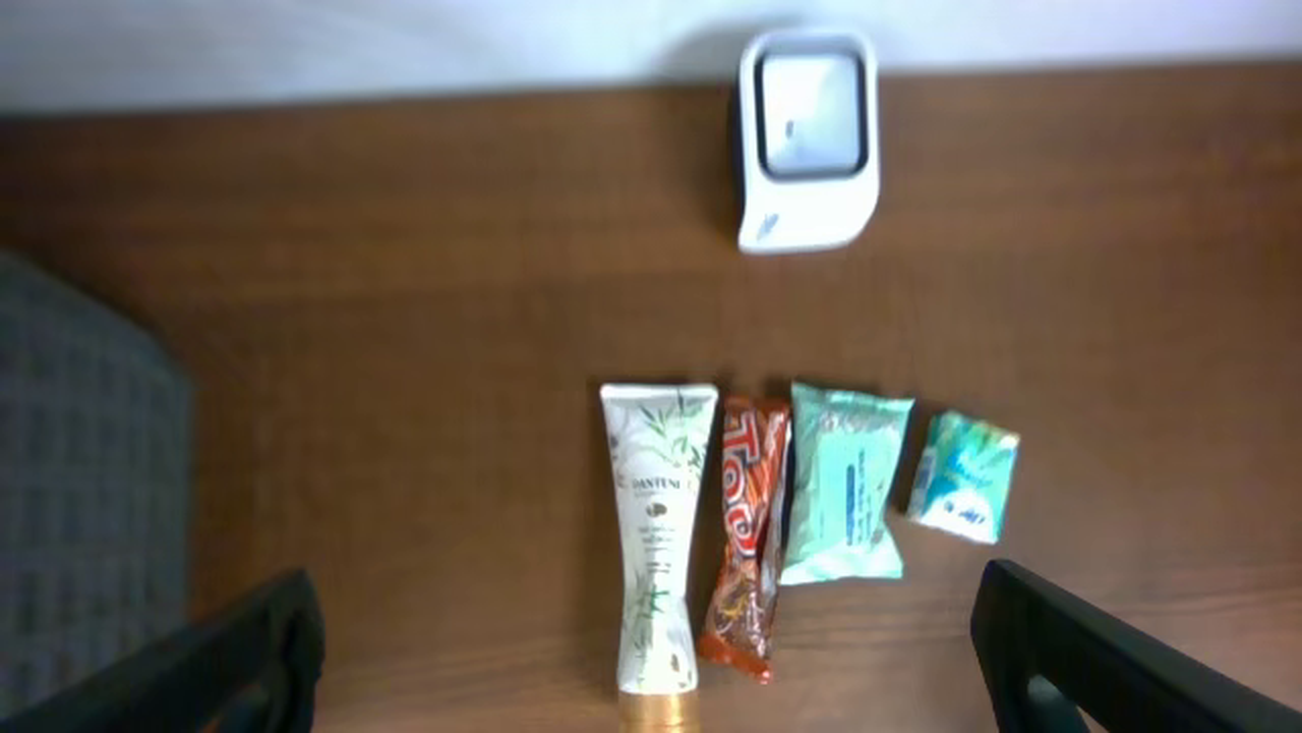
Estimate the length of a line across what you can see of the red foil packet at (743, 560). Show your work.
True size ≈ 16.6 cm
Opposite edges: (734, 664), (757, 402)
Apparent size = √((757 − 734)² + (664 − 402)²) = 263 px
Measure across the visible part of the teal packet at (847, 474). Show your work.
True size ≈ 12.1 cm
Opposite edges: (841, 576), (852, 393)
Apparent size = √((852 − 841)² + (576 − 393)²) = 183 px
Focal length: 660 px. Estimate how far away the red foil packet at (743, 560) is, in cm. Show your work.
Distance from the camera = focal length × true size ÷ apparent size = 660 × 16.6 ÷ 263 = 41.7 cm
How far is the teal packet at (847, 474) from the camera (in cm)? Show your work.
Distance from the camera = focal length × true size ÷ apparent size = 660 × 12.1 ÷ 183 = 43.6 cm
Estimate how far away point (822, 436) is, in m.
0.433
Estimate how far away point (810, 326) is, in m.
0.482
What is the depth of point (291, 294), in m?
0.464
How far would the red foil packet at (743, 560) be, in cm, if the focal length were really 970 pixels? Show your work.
Distance from the camera = focal length × true size ÷ apparent size = 970 × 16.6 ÷ 263 = 61.2 cm
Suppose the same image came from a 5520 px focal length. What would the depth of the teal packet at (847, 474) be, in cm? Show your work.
Distance from the camera = focal length × true size ÷ apparent size = 5520 × 12.1 ÷ 183 = 365.0 cm
